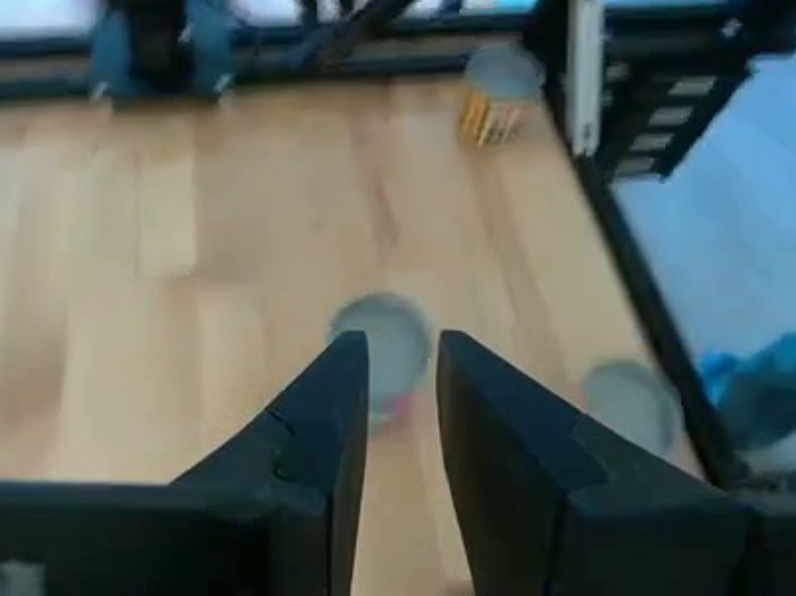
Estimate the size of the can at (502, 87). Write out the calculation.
Real size ≈ 8.9 cm
Edges: (497, 143), (506, 44)
Apparent size = √((506 − 497)² + (143 − 44)²) = 99 px
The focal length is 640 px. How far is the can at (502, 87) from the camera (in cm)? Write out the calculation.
Depth = focal length × real size / apparent size = 640 × 8.9 / 99 = 57.5 cm
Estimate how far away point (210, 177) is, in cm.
54.4
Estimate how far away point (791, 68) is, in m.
1.962
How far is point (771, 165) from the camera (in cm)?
172.2
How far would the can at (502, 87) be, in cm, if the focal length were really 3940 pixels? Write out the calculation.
Depth = focal length × real size / apparent size = 3940 × 8.9 / 99 = 354.2 cm
